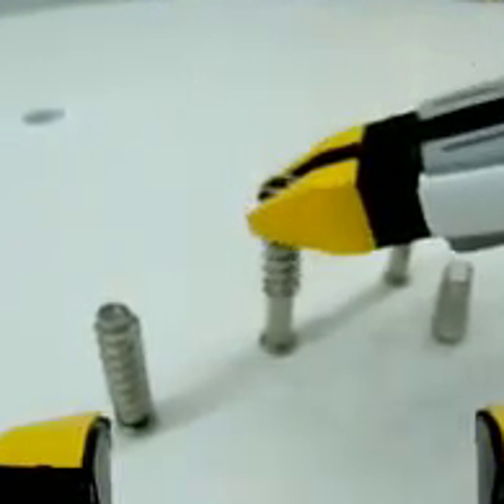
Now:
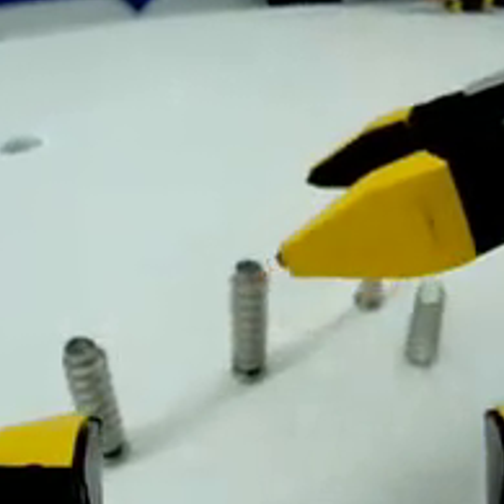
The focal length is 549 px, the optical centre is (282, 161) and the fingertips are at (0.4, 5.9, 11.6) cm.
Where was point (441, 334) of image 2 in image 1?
[468, 313]
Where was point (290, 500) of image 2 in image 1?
[315, 475]
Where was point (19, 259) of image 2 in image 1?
[42, 230]
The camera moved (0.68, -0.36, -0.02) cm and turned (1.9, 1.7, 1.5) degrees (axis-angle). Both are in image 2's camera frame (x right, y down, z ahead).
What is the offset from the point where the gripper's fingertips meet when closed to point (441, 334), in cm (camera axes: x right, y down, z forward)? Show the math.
Match in image 1: (468, 313)
Lens distortion: too large to triangulate
Depth by eye ≈ 26.0 cm
Right of the camera ≈ 8.0 cm
Down from the camera ≈ 8.8 cm
From the fingertips = (right, down, depth) − fingertips = (8.0, 8.8, 26.0) − (0.4, 5.9, 11.6) = (7.6, 2.9, 14.4) cm
Would closing now pinch that exact spot? no
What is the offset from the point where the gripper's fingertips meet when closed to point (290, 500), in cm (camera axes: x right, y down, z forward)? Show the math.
Match in image 1: (315, 475)
Lens distortion: too large to triangulate
Depth by eye ≈ 17.2 cm
Right of the camera ≈ 0.3 cm
Down from the camera ≈ 12.3 cm
From the fingertips = (right, down, depth) − fingertips = (0.3, 12.3, 17.2) − (0.4, 5.9, 11.6) = (-0.1, 6.4, 5.6) cm
Would closing now pinch that exact spot? no
